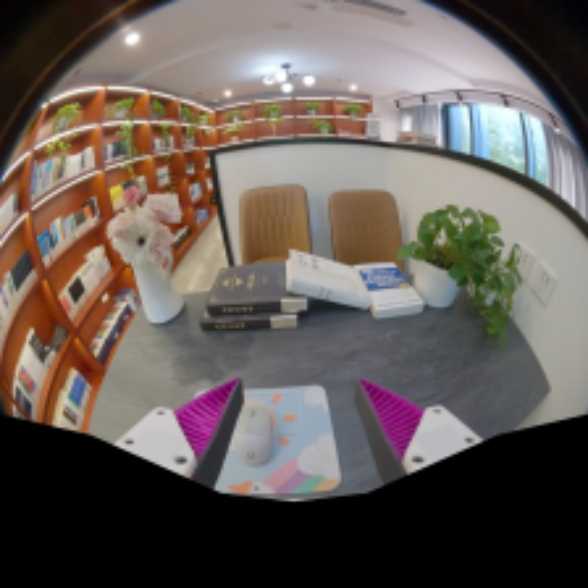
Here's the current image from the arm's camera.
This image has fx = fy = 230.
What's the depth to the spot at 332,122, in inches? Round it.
The camera is 136 in from the spot at 332,122.
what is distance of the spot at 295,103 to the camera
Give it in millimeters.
Approximately 3240 mm.
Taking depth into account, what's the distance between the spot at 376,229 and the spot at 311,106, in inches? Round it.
Best guess: 154 in.
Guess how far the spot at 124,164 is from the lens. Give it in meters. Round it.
Estimated at 1.33 m.
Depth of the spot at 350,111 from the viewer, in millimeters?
It's 3276 mm away.
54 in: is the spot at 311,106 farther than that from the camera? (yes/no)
yes
